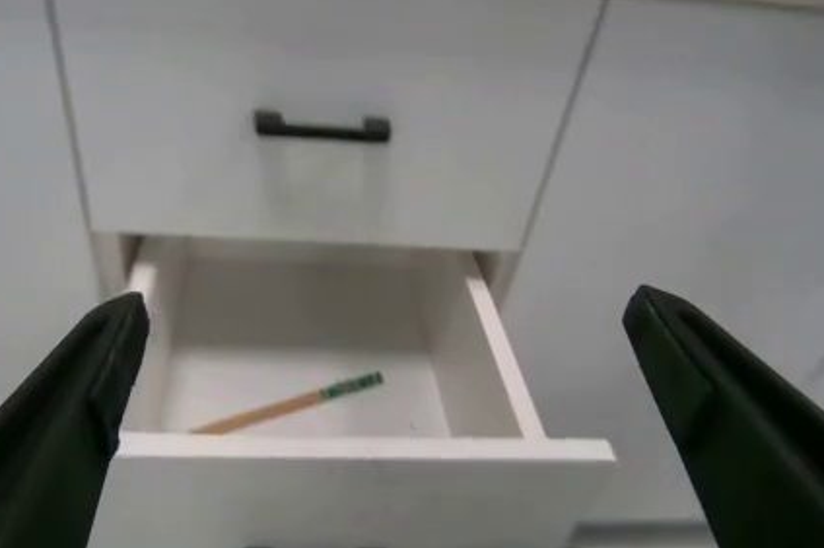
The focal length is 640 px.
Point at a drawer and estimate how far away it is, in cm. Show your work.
Position in the image: (440, 61)
Opposite edges: (76, 121), (558, 121)
Size in the image = 558 - 76 = 482 px
Actual size ~ 36.2 cm
Depth = focal length * actual size / size in the image = 640 * 36.2 / 482 = 48.1 cm
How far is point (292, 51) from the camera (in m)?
0.444
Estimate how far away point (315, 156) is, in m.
0.497
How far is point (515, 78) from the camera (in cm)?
47.0
